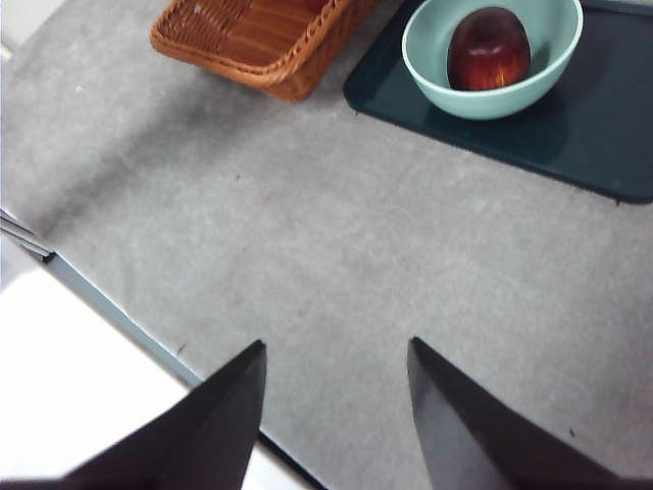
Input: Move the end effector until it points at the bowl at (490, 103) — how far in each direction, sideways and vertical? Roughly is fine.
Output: 103 millimeters to the right, 48 millimeters up
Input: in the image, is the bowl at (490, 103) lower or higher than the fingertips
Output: higher
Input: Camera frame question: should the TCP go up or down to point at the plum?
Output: up
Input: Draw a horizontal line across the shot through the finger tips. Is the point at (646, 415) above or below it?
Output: below
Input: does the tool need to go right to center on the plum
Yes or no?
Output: yes
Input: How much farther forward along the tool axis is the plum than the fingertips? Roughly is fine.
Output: ~237 millimeters
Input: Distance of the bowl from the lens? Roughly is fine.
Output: ~308 millimeters
